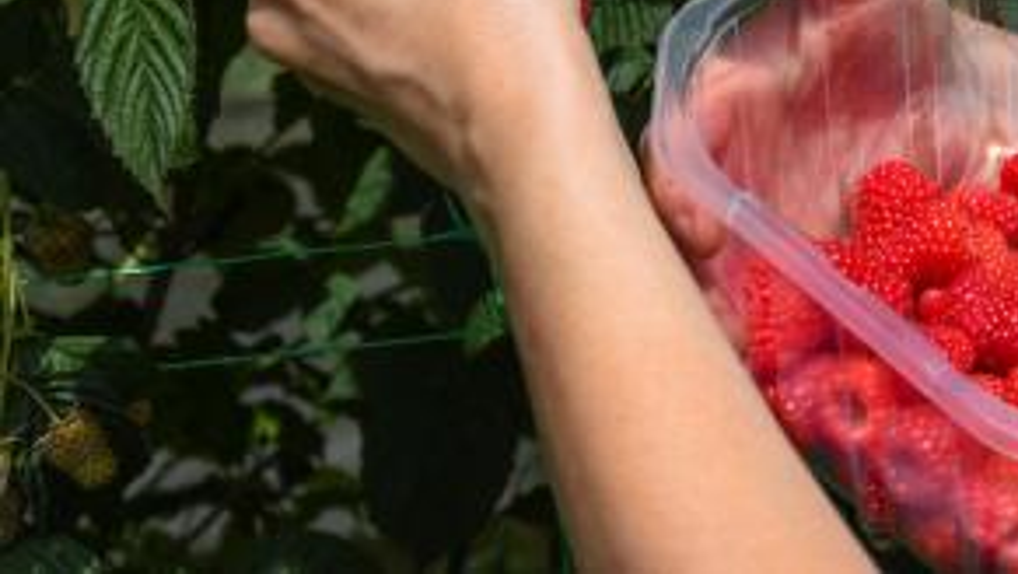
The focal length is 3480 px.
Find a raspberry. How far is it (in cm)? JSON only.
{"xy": [837, 404], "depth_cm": 70.5}
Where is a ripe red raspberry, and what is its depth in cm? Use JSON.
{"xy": [1002, 320], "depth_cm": 76.4}
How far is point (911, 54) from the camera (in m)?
0.80
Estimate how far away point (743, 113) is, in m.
0.75
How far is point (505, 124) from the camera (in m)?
0.66
